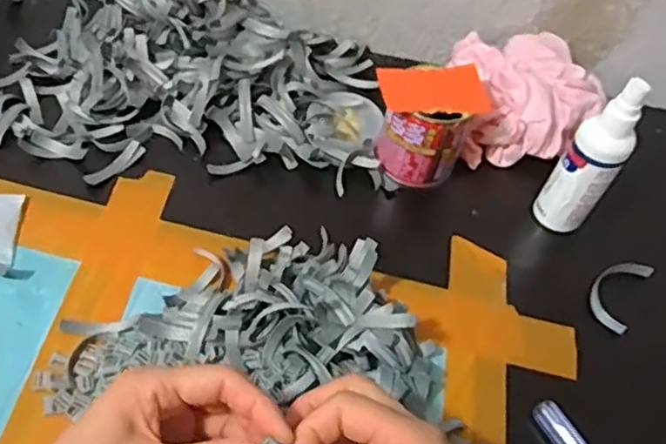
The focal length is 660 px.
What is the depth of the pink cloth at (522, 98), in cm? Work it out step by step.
Edge pixels: (447, 63), (605, 103)
Physical size: about 13.9 cm
Size in the image = sqrt((605 - 447)^2 + (103 - 63)^2) = 163 px
Depth = focal length * physical size / size in the image = 660 * 13.9 / 163 = 56.3 cm
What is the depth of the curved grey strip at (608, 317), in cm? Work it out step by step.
Edge pixels: (641, 263), (610, 331)
Physical size: about 5.6 cm
Size in the image = sqrt((641 - 610)^2 + (331 - 263)^2) = 75 px
Depth = focal length * physical size / size in the image = 660 * 5.6 / 75 = 49.3 cm
